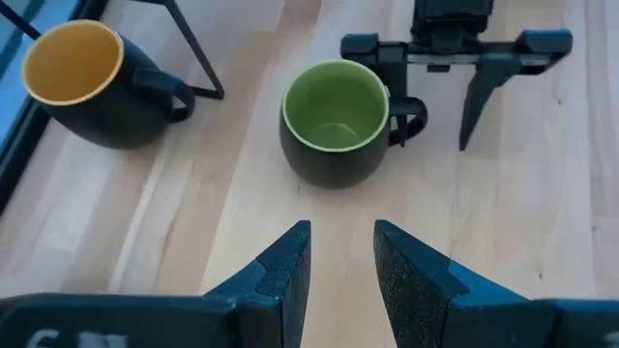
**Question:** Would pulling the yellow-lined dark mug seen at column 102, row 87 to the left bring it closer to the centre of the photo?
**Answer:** no

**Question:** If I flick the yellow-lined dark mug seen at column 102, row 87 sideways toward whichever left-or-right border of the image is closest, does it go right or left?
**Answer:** left

